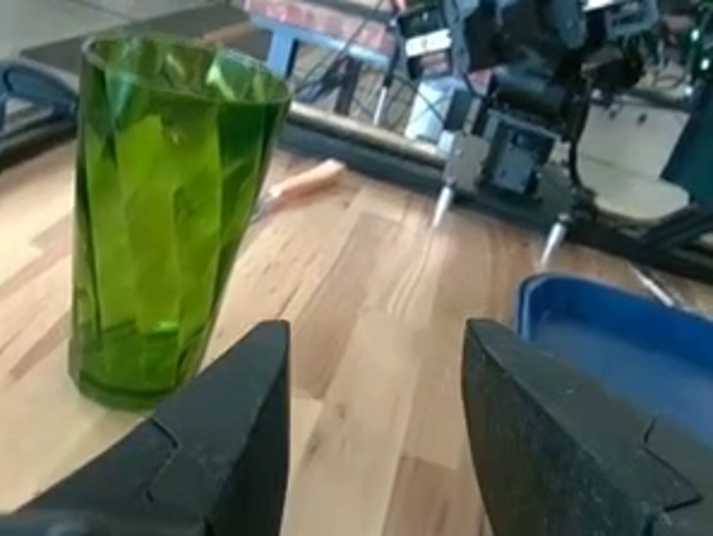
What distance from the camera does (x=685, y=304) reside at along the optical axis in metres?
0.69

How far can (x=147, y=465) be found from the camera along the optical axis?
65mm

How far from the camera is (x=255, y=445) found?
0.07 metres

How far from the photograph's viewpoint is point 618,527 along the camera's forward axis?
67mm

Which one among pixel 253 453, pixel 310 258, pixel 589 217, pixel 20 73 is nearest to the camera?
pixel 253 453

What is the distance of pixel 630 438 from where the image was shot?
73 millimetres

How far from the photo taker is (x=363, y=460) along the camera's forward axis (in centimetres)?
38.0

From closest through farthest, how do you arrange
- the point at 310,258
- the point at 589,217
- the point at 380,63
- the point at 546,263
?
the point at 310,258 < the point at 546,263 < the point at 589,217 < the point at 380,63

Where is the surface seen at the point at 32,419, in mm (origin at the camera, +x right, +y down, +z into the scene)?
(-144, 67, 341)

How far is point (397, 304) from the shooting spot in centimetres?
53.4

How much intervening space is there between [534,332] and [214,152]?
12.25 inches

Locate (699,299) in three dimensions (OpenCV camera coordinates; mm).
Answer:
(304, 27, 708)

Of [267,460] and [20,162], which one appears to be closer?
[267,460]

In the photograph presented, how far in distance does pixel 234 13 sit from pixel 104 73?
17.859 feet

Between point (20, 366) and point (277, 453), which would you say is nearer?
point (277, 453)

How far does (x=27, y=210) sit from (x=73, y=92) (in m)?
0.16

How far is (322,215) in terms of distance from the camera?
2.099ft

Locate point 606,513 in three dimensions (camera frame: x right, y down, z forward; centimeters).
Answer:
(2.1, 2.1, 6.9)

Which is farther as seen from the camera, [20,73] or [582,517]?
[20,73]

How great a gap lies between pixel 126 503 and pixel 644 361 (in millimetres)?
553

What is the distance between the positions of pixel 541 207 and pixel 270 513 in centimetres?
68.9

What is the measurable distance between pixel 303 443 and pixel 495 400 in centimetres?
29.9

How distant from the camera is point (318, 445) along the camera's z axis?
382 mm
